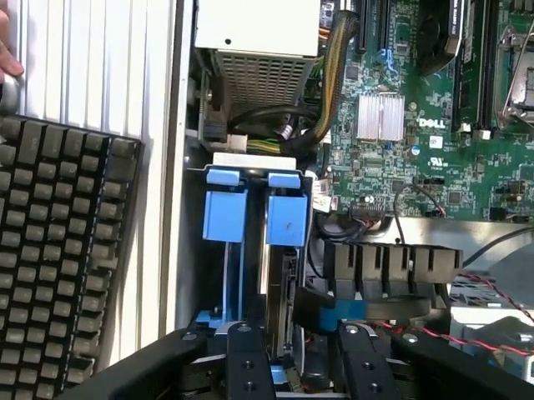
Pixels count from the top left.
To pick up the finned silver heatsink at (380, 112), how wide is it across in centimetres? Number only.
4.3
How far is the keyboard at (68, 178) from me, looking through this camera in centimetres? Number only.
29.7
